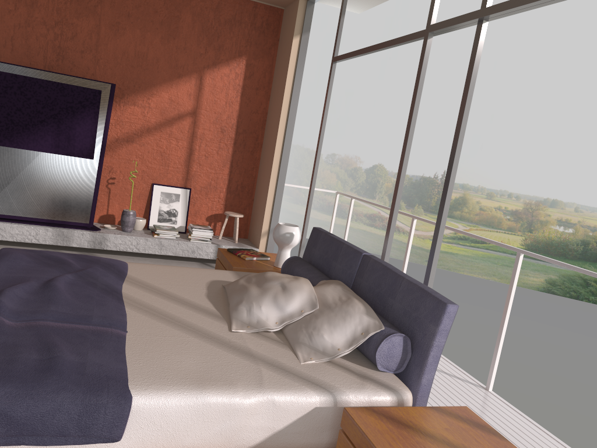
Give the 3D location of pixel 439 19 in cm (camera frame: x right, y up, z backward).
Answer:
(582, 841, -2128)

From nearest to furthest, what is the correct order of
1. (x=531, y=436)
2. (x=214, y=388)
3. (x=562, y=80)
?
(x=214, y=388) → (x=531, y=436) → (x=562, y=80)

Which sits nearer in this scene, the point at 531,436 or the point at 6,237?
the point at 531,436

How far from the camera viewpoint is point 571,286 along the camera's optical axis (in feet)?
66.5

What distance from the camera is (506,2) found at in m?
2.71

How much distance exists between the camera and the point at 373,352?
7.58ft

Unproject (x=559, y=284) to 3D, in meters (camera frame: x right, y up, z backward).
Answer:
(10.32, -2.38, -20.41)

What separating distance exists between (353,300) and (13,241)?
4175 millimetres

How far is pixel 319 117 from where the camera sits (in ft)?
76.5

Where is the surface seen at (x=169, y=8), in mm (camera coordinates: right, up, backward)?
(-1462, 2450, -5879)

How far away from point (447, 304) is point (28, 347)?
1.67 metres

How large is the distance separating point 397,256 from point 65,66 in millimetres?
18508

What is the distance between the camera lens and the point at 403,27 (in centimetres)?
2180

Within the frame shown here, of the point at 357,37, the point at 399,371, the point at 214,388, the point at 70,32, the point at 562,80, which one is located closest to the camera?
the point at 214,388

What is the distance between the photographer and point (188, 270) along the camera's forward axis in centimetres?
346

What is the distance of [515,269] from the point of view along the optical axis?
11.4 ft

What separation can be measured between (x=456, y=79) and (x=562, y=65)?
3908 mm

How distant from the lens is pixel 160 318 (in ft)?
8.20

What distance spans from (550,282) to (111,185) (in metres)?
19.1

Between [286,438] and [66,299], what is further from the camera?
[66,299]

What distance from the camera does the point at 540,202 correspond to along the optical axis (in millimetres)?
20445

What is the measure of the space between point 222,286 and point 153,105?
3.51 meters

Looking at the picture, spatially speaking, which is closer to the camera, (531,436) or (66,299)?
(66,299)
